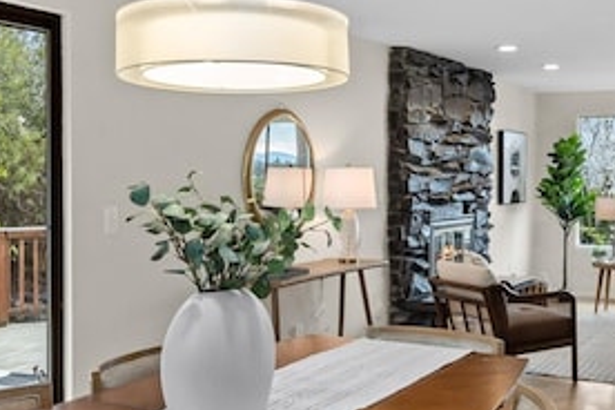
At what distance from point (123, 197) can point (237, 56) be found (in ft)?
7.30

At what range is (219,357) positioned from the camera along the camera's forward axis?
1701mm

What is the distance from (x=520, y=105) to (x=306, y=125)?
163 inches

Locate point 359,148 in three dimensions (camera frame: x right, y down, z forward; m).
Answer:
(0.39, -0.42, 5.61)

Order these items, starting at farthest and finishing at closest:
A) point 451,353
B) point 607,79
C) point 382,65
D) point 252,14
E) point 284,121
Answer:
point 607,79, point 382,65, point 284,121, point 451,353, point 252,14

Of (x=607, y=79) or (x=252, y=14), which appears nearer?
(x=252, y=14)

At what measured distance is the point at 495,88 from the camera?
772 centimetres

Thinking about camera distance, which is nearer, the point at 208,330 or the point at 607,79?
the point at 208,330

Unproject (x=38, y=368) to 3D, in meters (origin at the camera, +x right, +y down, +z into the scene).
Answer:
(-1.20, 0.74, 3.54)

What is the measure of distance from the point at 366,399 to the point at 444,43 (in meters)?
4.17

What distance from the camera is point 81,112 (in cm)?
352

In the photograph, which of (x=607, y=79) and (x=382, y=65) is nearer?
(x=382, y=65)

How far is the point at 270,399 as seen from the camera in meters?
2.05

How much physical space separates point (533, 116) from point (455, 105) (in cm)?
262

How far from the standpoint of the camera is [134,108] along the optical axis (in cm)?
380

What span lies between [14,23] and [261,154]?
176cm

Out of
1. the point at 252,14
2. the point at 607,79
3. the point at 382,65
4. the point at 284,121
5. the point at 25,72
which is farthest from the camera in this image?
the point at 607,79

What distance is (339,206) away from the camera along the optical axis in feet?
16.0

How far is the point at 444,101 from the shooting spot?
6444 millimetres

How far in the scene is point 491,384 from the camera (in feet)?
7.26

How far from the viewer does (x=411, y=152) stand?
5.93 metres

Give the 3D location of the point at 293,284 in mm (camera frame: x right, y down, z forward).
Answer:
(-79, 465, 4546)

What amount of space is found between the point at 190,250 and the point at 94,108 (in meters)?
2.08
